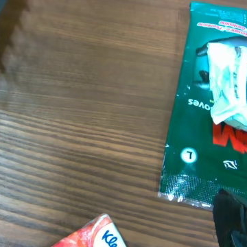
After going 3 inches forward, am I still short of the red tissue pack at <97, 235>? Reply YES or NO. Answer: NO
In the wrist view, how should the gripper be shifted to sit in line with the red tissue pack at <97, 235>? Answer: right: 0.0 inches, down: 3.3 inches
